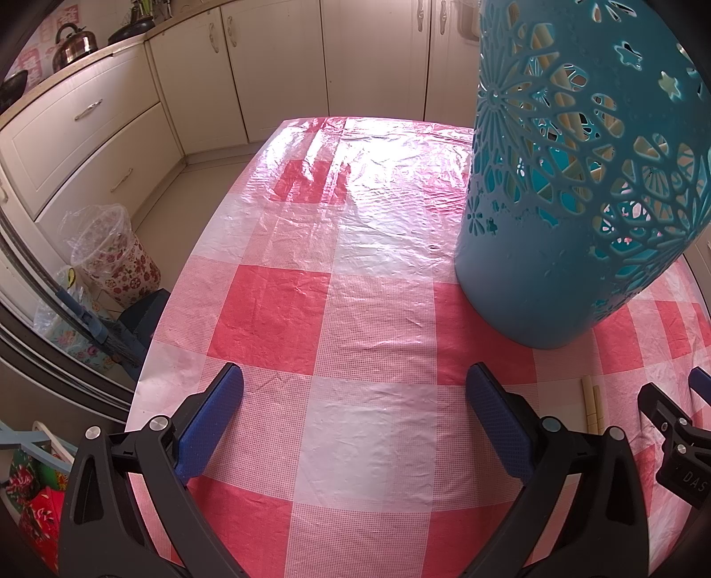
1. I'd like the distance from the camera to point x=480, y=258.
0.11 metres.
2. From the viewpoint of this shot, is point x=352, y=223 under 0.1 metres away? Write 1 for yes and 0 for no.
0
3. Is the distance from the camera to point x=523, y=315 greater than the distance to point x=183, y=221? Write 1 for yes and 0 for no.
0
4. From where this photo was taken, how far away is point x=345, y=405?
0.10 metres.
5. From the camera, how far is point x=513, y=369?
0.11 metres.
